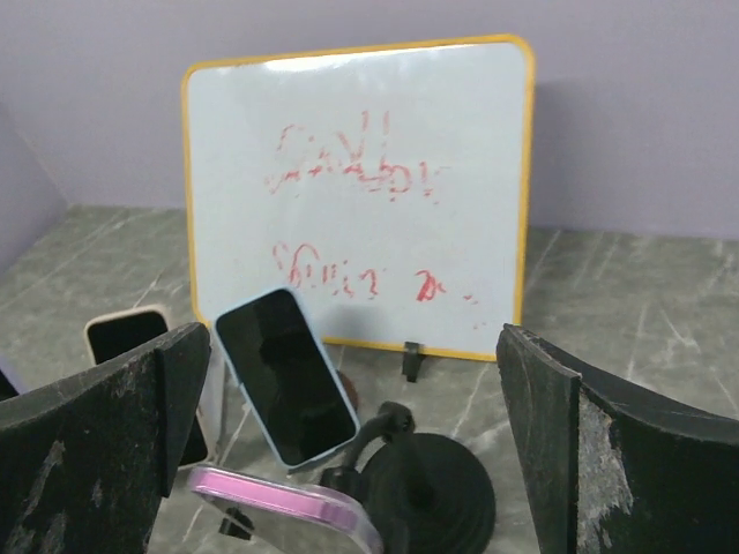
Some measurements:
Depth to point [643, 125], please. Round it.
47 centimeters

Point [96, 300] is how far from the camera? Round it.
66 centimeters

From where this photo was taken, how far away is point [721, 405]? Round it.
41 centimeters

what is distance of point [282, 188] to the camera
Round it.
50 centimeters

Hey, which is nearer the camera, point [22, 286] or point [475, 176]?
point [475, 176]

